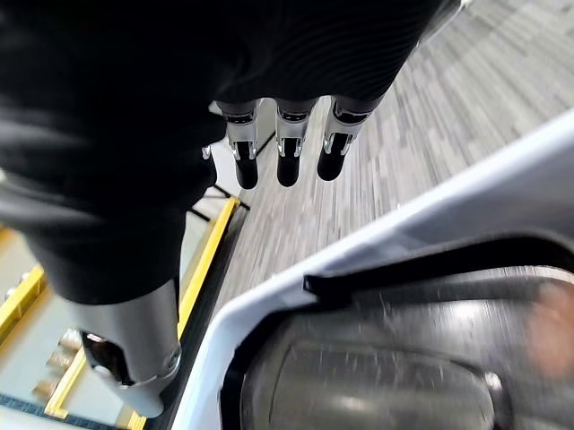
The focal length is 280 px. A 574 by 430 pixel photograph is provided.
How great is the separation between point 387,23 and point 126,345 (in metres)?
0.098

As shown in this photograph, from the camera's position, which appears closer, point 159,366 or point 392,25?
point 392,25

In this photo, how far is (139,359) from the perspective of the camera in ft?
0.253

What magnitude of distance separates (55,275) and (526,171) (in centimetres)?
22.5

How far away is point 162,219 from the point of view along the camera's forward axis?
0.061 m

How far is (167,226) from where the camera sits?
0.205ft

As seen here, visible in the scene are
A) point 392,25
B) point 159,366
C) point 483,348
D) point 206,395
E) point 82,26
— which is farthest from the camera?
point 206,395

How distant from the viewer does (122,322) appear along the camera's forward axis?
2.74 inches

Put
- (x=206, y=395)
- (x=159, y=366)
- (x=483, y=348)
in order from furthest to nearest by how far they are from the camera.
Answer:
(x=206, y=395)
(x=483, y=348)
(x=159, y=366)

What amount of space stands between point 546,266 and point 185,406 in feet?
1.166

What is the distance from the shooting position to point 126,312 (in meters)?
0.069

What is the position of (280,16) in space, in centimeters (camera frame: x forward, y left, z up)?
(5.5, -0.1, 4.1)

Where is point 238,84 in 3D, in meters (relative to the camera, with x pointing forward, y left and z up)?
(0.075, 0.009, 0.038)

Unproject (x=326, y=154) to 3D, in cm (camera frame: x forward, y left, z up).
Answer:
(16.3, -3.0, 4.3)

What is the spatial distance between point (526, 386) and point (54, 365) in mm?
1450

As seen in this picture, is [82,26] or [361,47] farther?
[361,47]

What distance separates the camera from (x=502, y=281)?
170mm

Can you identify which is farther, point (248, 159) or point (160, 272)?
point (248, 159)

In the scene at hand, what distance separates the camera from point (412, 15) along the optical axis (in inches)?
2.37

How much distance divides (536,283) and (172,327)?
0.629 feet

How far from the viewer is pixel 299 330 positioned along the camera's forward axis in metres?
0.277

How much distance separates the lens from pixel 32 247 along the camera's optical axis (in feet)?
0.185
